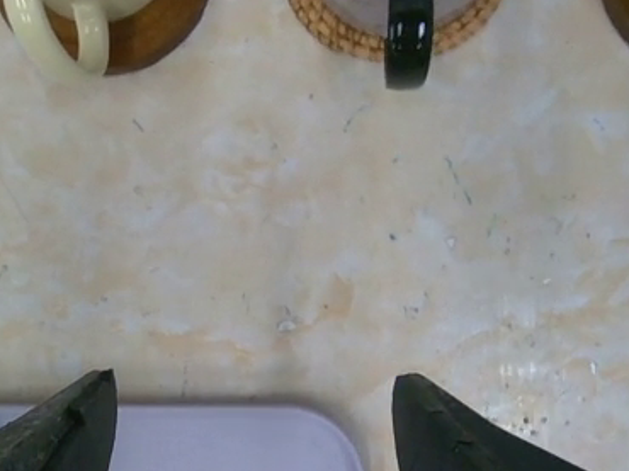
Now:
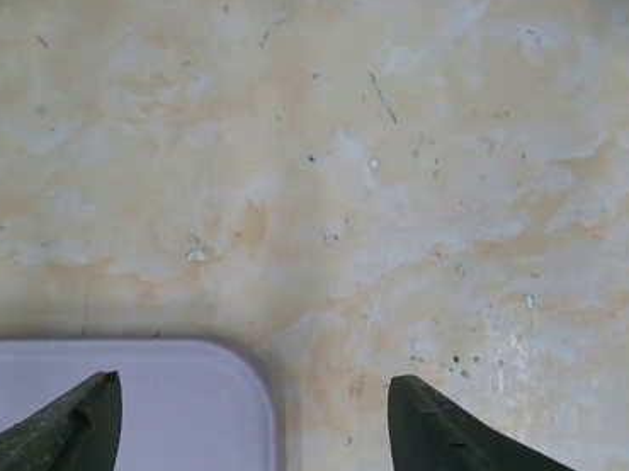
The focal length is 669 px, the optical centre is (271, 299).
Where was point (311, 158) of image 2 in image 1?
[393, 237]
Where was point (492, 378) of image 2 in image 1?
[559, 437]
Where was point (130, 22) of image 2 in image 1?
[221, 108]
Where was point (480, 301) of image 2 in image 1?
[548, 368]
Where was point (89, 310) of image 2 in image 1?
[188, 375]
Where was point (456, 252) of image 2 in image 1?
[526, 323]
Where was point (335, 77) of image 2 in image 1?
[414, 161]
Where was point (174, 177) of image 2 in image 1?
[265, 253]
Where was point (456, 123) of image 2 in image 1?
[526, 204]
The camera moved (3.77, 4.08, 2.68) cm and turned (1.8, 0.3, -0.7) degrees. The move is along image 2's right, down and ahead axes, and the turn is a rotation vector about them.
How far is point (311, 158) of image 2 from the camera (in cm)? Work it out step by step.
Same point in image 1: (393, 237)
Lens distortion: small
With the camera's turn undone = (393, 237) rotated by (-1.8, -0.3, 0.7) degrees = (390, 260)
Disparity in y = 260 - 158 = 102 px
Pixels from centre = 260 - 299 = -39 px
Depth = (focal length · move down - pixels from centre · move ahead) / disparity = (669 · 4.08 - (-39) · 2.68) / 102 = (2729.52 - (-104.52)) / 102 = 2834.04 / 102 = 27.8 cm
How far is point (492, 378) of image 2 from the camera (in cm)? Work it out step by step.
Same point in image 1: (559, 437)
Lens distortion: small
With the camera's turn undone = (559, 437) rotated by (-1.8, -0.3, 0.7) degrees = (555, 462)
Disparity in y = 462 - 378 = 84 px
Pixels from centre = 462 - 299 = 163 px
Depth = (focal length · move down - pixels from centre · move ahead) / disparity = (669 · 4.08 - 163 · 2.68) / 84 = (2729.52 - 436.84) / 84 = 2292.68 / 84 = 27.3 cm
